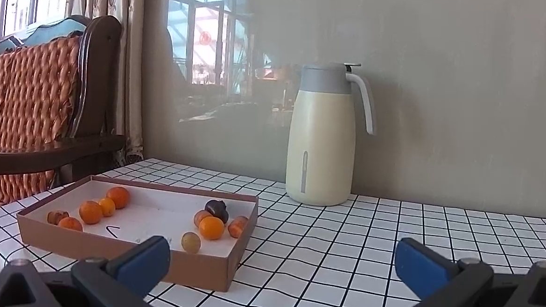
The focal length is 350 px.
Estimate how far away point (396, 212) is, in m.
0.660
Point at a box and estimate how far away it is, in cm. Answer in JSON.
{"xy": [156, 210], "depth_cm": 58.2}
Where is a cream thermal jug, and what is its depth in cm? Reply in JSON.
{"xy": [321, 130], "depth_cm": 64.4}
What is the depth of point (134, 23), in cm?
87.3
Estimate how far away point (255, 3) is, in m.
0.794
